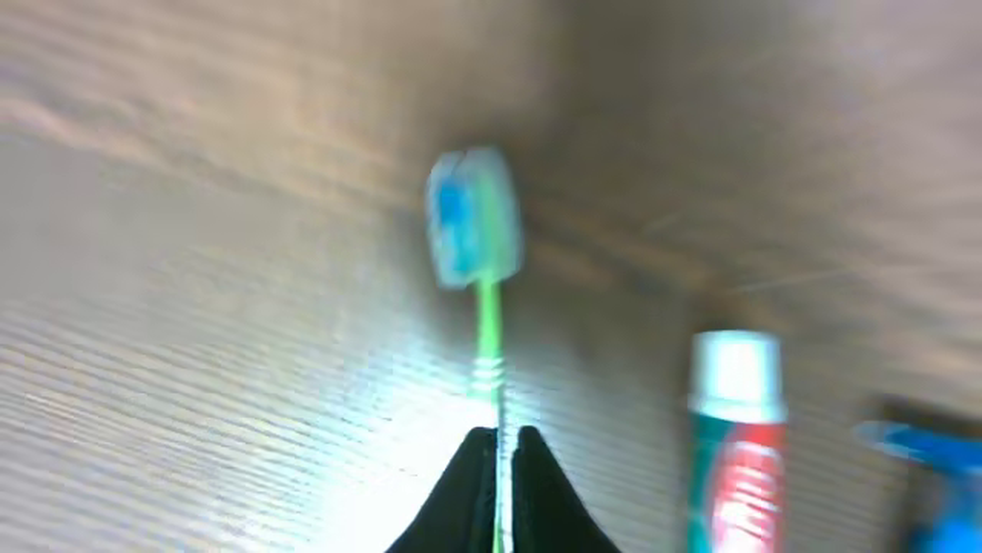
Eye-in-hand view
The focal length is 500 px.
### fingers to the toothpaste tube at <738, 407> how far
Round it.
8cm.

